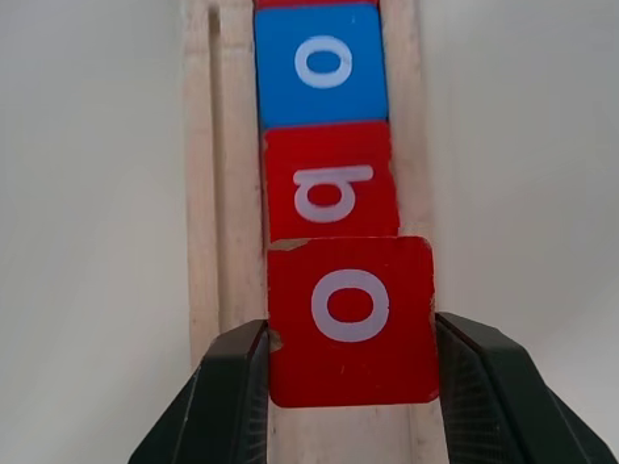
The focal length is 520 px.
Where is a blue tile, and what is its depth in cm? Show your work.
Location: (321, 53)
Edge pixels: (257, 69), (383, 59)
Apparent span = √((383 − 257)² + (69 − 59)²) = 126 px
Physical span ≈ 2.8 cm
Distance from the camera = focal length × physical span / apparent span = 520 × 2.8 / 126 = 11.6 cm
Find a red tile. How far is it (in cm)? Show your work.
Location: (352, 333)
Edge pixels: (349, 239), (355, 404)
Apparent span = √((355 − 349)² + (404 − 239)²) = 165 px
Physical span ≈ 3.1 cm
Distance from the camera = focal length × physical span / apparent span = 520 × 3.1 / 165 = 9.8 cm
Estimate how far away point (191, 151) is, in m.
0.121
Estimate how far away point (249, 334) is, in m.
0.091
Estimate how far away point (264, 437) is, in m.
0.084
